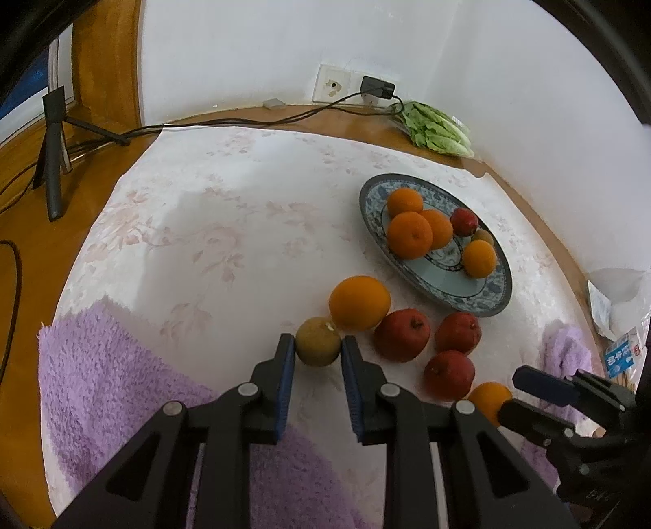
Query: Estimate the camera's range to the purple fluffy towel near (122, 387). No need to be exact.
Result: 80 millimeters.
Query: How much extra distance from the camera does the pale floral cloth near (228, 228) have compared with point (206, 364)? No need to be exact.
Result: 57 millimeters.
Query: From the camera, how far is the brownish-green kiwi near (317, 342)? No need to be exact.
Result: 112 millimeters.
Query: How far is the charger near (377, 88) from where the picture was taken? No need to be exact.
Result: 391 millimeters.
